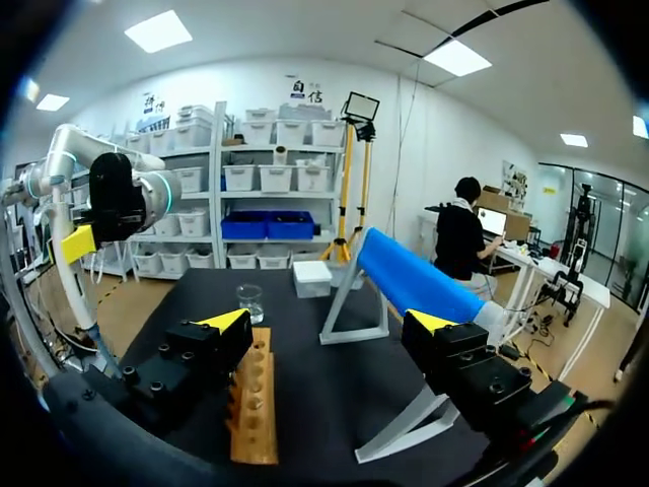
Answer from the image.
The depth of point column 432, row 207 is 2.30 m.
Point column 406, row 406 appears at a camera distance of 0.27 m.
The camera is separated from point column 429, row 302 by 0.19 m.
